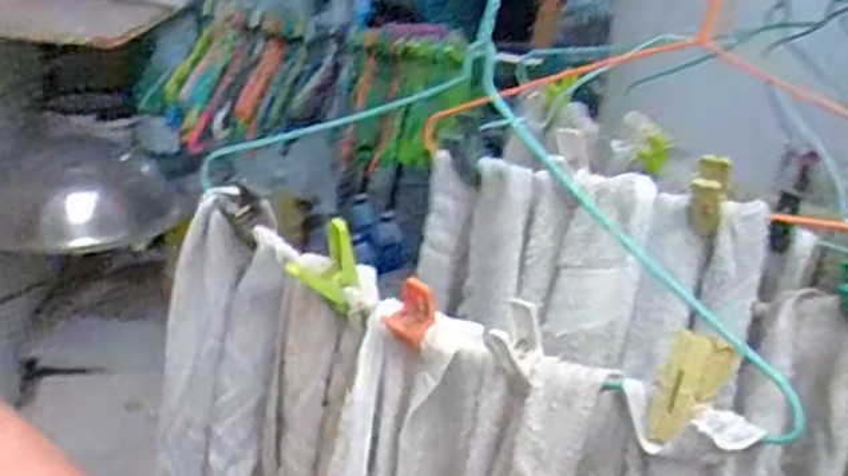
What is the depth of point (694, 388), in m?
0.46
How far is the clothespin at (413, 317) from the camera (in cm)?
56.4
